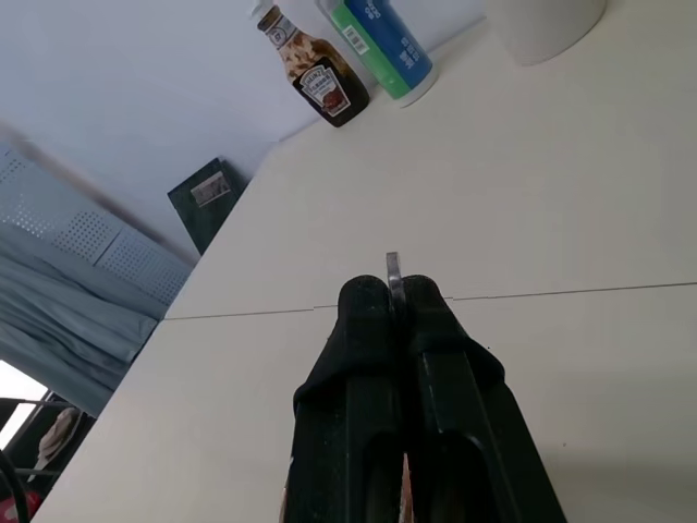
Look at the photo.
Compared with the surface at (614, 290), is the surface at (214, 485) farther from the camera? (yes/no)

yes

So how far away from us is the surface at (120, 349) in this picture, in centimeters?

about 131.6 cm

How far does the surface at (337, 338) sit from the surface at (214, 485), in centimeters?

about 31.1 cm

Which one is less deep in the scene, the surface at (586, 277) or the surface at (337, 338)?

the surface at (337, 338)

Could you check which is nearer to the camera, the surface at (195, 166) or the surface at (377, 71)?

the surface at (377, 71)

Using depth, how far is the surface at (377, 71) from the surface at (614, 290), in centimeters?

about 37.2 cm

